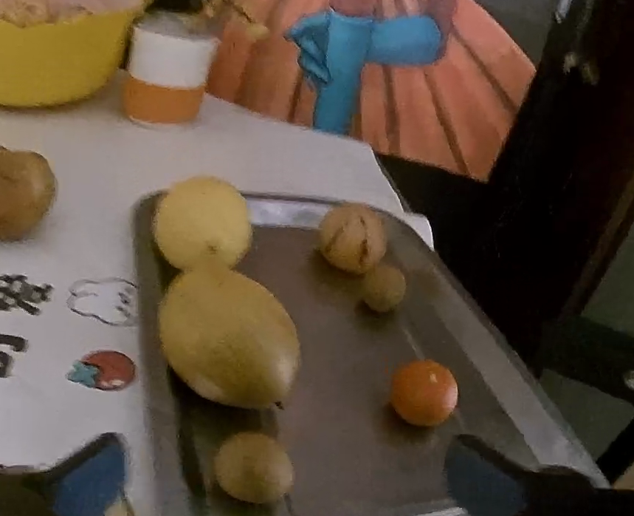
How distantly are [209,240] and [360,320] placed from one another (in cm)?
10.0

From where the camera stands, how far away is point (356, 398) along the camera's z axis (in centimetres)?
26.3

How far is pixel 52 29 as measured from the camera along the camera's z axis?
39.1cm

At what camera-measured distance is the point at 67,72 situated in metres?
0.439

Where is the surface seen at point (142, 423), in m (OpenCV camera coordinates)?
(-0.072, 0.068, 0.211)

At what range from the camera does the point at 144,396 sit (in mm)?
223

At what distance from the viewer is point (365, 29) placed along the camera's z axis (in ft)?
2.706

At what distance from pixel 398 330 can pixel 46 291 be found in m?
0.200

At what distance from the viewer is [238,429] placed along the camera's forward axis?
0.223 m

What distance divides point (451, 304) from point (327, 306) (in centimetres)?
8.5

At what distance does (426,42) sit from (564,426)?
741 millimetres

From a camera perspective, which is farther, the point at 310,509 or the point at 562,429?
the point at 562,429

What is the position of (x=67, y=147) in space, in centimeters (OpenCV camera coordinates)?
(-20.4, -9.5, 41.4)

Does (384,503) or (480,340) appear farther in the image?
(480,340)

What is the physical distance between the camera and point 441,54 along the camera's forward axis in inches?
33.93

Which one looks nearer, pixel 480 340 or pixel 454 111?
pixel 480 340

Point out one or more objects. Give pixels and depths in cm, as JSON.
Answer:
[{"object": "striped tan fruit", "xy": [353, 238], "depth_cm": 34.6}, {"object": "white-orange cup", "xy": [169, 80], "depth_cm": 47.9}, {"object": "metal tray", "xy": [428, 505], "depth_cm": 21.3}, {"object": "yellow bowl", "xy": [38, 54], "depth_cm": 40.5}, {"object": "small tan fruit", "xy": [255, 468], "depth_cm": 18.7}, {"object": "larger oval yellow fruit", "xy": [225, 336], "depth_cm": 21.5}]

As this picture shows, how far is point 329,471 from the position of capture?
0.719 ft
